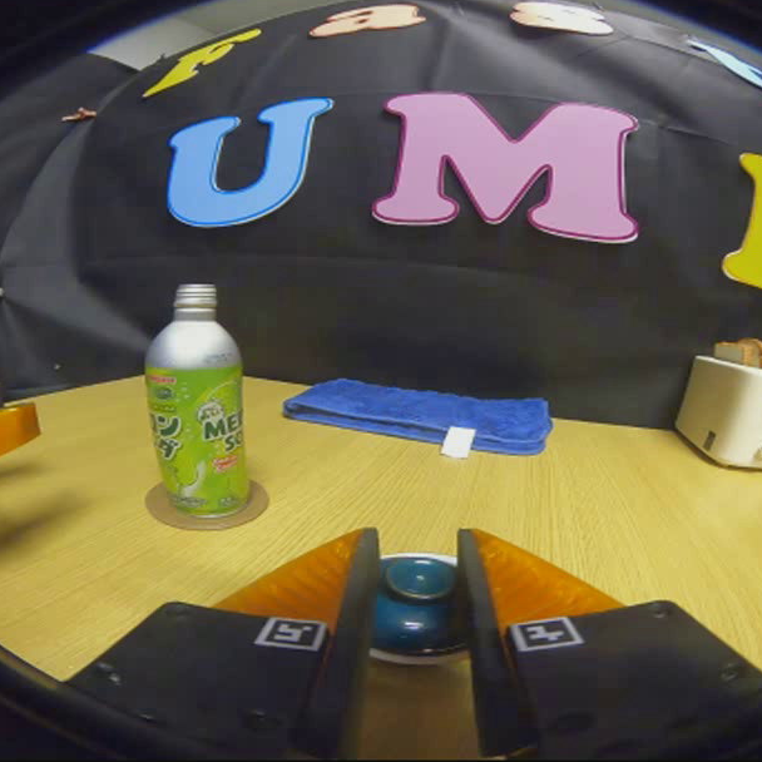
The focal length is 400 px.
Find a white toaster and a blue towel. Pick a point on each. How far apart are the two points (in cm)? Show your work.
White toaster: pixel (743, 410), depth ≈ 38.8 cm
Blue towel: pixel (347, 404), depth ≈ 54.5 cm
Difference across the image ≈ 51.9 cm
Depth difference = 54.5 - 38.8 = 15.7 cm
Straight-line distance = sqrt(difference across the image^2 + depth difference^2) = sqrt(51.9^2 + 15.7^2) = 54.2 cm
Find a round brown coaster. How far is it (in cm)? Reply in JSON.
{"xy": [158, 500], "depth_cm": 25.0}
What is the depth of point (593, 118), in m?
0.410
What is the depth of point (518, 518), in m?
0.305
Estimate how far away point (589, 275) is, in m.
0.523
